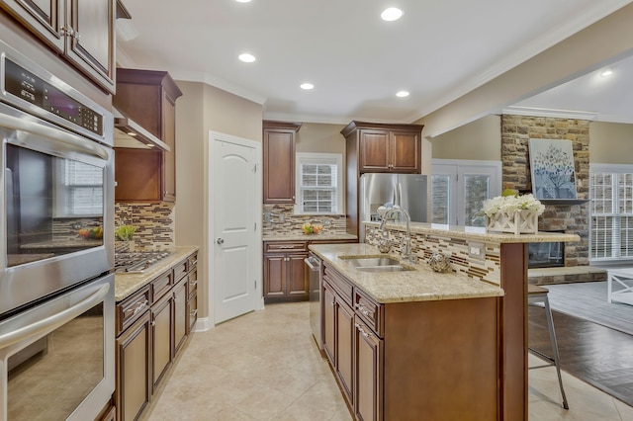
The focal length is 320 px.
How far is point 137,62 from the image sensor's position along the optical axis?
320cm

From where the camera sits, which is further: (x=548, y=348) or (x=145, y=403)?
(x=548, y=348)

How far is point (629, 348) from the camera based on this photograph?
2.94 m

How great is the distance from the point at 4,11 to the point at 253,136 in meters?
3.17

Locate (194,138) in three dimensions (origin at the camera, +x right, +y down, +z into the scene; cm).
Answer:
(-132, -77, 342)

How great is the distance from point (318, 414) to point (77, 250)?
1727 millimetres

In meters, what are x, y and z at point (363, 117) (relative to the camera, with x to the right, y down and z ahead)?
(0.75, -1.49, 5.05)

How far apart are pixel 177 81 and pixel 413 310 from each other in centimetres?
329

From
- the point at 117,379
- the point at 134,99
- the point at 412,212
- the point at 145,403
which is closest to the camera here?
the point at 117,379

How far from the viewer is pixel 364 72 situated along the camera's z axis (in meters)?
3.44

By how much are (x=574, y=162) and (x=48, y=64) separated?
762 centimetres

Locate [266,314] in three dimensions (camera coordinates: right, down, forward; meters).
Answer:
(-0.62, 1.30, 3.94)

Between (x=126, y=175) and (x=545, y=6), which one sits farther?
(x=126, y=175)

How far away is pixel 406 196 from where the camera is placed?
457 cm

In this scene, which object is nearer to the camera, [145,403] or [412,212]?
[145,403]

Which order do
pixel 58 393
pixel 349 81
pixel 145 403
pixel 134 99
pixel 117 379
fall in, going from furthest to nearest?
1. pixel 349 81
2. pixel 134 99
3. pixel 145 403
4. pixel 117 379
5. pixel 58 393

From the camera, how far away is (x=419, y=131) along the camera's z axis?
4.84m

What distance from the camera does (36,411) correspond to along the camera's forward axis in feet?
3.04

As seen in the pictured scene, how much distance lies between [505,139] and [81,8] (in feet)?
21.1

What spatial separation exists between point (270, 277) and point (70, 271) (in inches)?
131

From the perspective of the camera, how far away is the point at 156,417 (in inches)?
79.7

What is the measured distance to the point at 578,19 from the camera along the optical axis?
2400 millimetres

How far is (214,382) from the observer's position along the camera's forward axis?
242 centimetres
